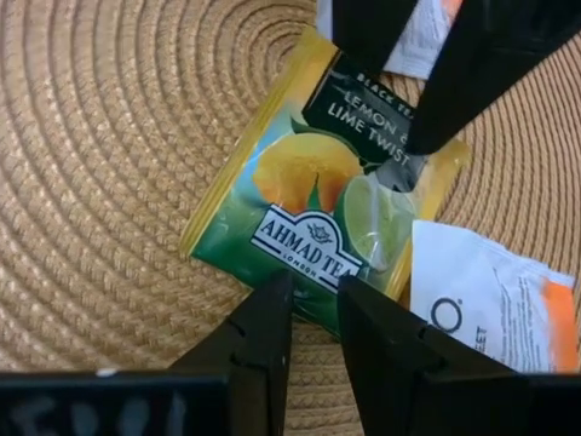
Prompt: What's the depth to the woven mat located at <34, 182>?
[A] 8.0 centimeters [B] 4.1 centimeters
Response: A

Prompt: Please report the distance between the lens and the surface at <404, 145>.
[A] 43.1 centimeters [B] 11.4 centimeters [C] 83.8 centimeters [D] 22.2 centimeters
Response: B

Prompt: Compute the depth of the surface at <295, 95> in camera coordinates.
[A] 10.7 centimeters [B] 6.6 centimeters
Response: A

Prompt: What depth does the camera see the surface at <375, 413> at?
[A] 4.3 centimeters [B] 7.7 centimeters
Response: B

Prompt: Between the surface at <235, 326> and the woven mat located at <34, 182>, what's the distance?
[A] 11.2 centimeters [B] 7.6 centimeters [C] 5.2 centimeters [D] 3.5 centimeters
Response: C

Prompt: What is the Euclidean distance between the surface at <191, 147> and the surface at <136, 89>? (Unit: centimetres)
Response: 1.9 centimeters.

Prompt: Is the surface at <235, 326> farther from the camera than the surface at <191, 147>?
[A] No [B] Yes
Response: A

